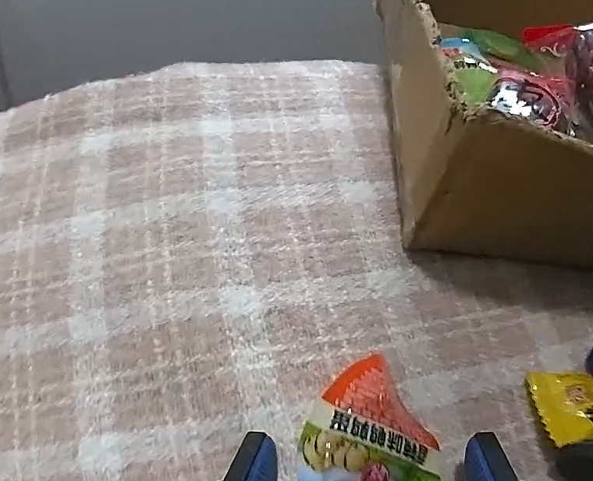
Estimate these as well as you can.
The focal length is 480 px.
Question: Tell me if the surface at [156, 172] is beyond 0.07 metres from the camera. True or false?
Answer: true

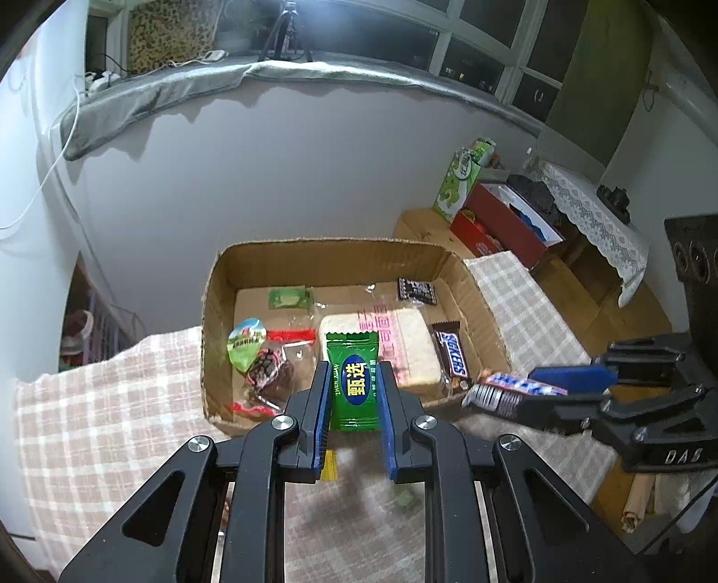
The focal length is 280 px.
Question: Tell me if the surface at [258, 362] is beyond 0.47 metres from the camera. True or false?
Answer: false

